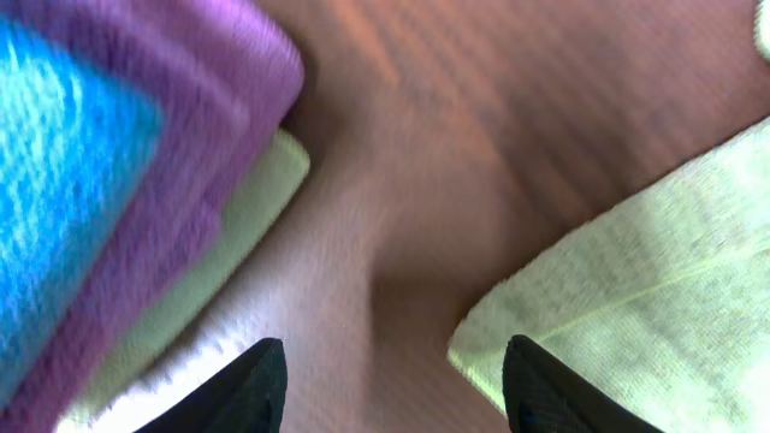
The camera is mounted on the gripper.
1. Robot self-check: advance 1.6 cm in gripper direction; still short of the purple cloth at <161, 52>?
Yes.
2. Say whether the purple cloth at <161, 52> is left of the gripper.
Yes.
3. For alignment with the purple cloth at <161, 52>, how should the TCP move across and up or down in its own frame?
Left 5.3 cm, up 6.7 cm.
